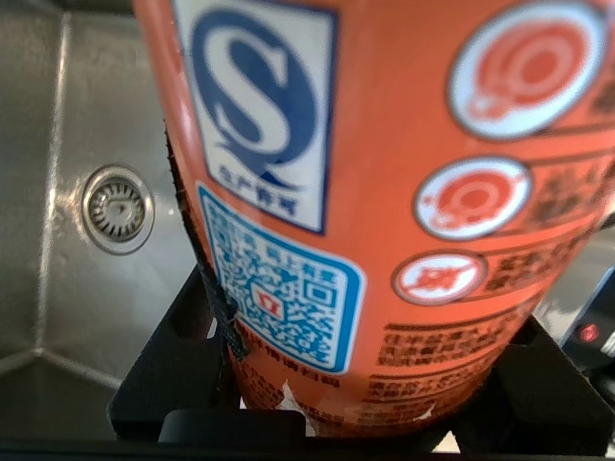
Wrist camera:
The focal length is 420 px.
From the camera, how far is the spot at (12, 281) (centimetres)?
53.8 centimeters
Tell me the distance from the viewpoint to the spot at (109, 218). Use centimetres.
54.1 centimeters
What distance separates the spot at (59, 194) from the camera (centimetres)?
56.0 centimeters
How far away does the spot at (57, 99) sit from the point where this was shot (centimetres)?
54.3 centimeters
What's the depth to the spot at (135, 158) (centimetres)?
52.5 centimeters
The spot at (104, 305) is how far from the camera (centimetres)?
55.4 centimeters
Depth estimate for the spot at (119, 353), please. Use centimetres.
55.5 centimeters
